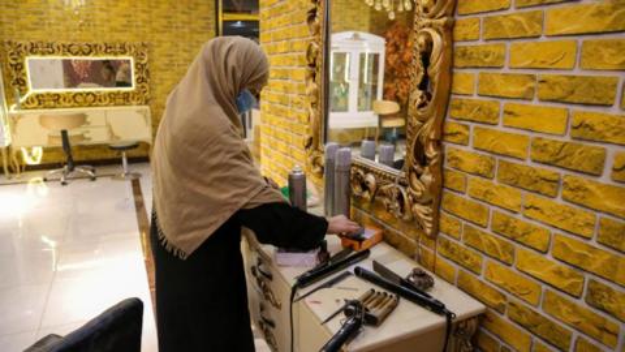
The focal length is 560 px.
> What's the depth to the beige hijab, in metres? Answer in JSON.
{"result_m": 1.8}
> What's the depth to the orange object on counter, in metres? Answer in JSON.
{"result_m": 2.1}
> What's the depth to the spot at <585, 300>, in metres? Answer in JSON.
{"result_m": 1.5}
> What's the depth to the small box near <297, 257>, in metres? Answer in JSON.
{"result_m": 2.0}
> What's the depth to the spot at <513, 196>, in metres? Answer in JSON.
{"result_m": 1.6}
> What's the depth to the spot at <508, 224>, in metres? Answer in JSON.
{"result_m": 1.7}
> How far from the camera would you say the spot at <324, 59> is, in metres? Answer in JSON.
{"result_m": 2.5}
